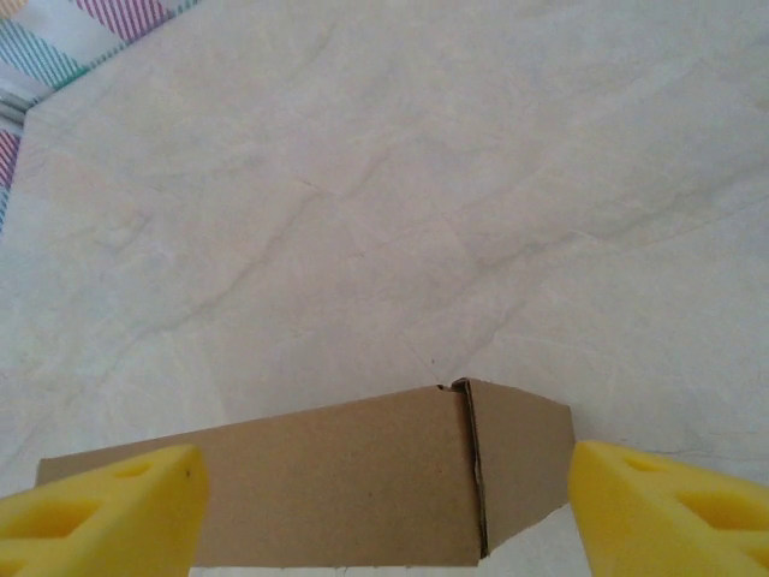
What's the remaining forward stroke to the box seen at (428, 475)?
0.6 inches
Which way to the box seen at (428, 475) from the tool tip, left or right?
right
